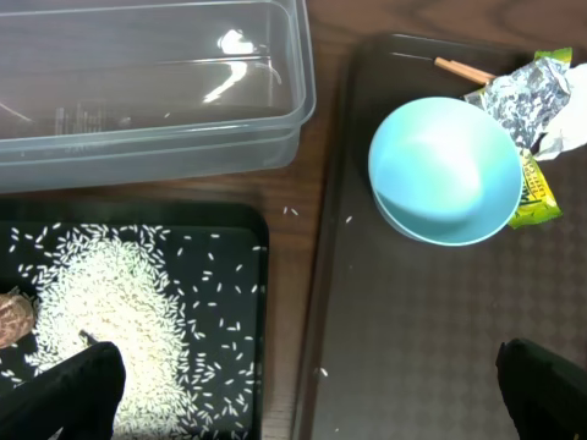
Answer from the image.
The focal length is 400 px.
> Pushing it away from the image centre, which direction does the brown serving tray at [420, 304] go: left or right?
right
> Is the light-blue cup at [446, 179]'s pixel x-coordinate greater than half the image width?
yes
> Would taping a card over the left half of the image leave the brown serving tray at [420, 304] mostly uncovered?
yes
